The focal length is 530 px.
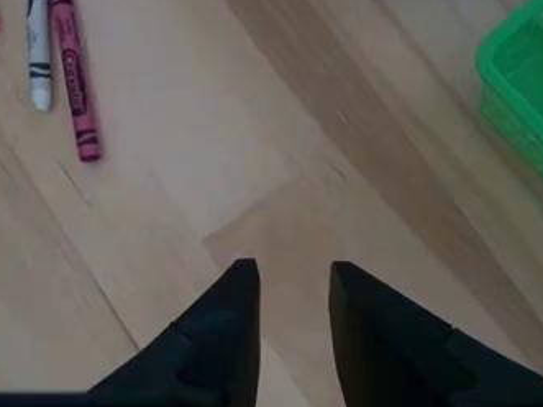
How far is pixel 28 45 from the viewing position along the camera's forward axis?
0.718ft

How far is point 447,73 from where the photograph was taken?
21.3cm

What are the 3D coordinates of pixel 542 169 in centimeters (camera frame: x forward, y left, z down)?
(20.0, -9.9, -1.3)

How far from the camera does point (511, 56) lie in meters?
0.197

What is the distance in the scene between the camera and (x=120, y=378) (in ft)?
0.202

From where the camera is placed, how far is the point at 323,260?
0.706 feet

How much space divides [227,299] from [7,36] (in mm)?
199

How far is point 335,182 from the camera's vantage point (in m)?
0.215

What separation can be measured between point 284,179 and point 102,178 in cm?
7.7

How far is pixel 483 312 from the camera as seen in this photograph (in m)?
0.210

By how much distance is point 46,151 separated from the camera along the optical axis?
224 millimetres

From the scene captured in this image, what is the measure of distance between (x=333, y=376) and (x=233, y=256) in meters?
0.062

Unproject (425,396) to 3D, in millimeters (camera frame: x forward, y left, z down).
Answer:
(65, -18, 23)

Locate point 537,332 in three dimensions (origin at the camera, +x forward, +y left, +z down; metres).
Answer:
(0.209, -0.101, 0.049)

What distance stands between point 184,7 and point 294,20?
4.6cm

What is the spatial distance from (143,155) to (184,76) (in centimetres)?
3.7

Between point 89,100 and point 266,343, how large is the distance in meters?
0.125

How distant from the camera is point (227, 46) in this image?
0.219 m
